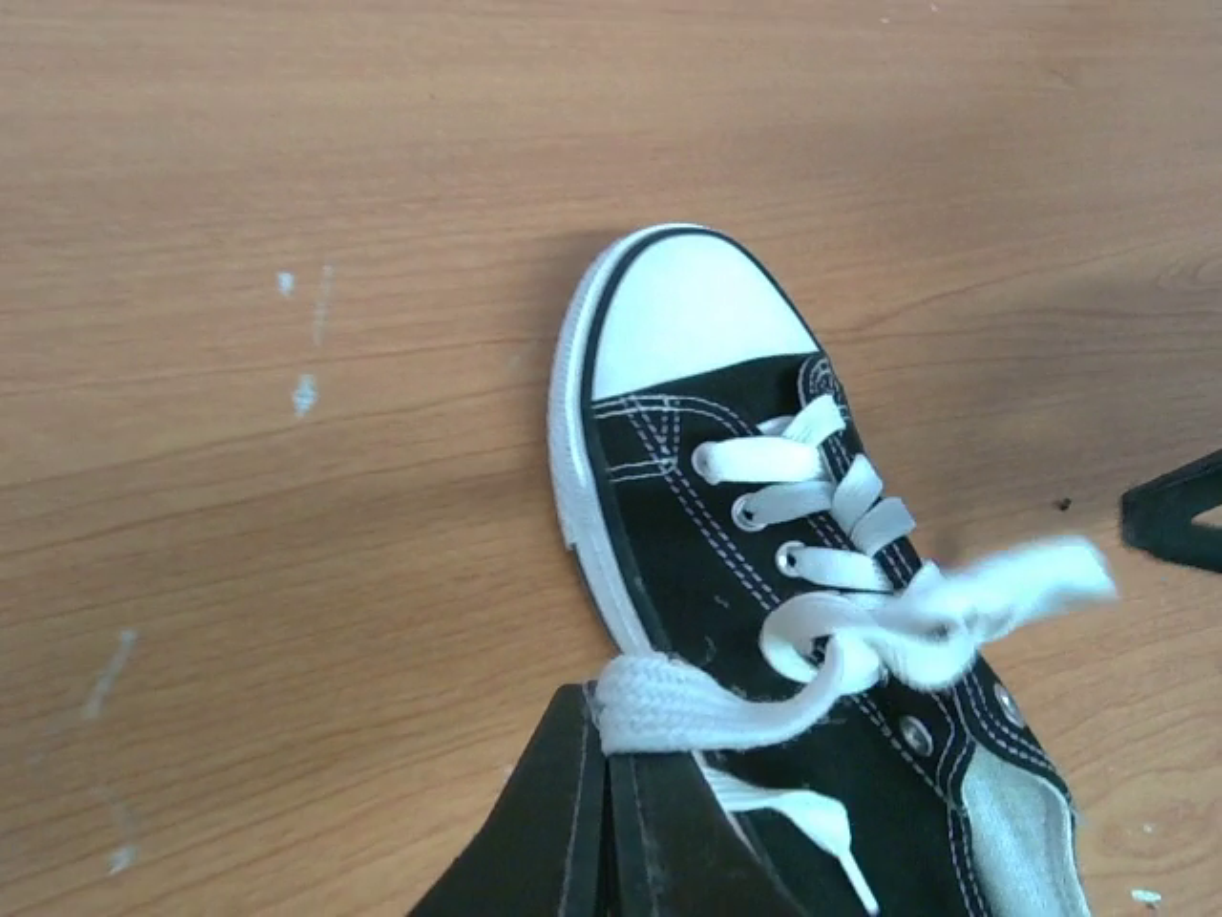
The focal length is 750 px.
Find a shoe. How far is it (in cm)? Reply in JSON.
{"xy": [684, 533], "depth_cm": 19.3}
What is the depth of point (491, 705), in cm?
19.7
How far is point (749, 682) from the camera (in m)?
0.18
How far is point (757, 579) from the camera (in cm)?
19.1
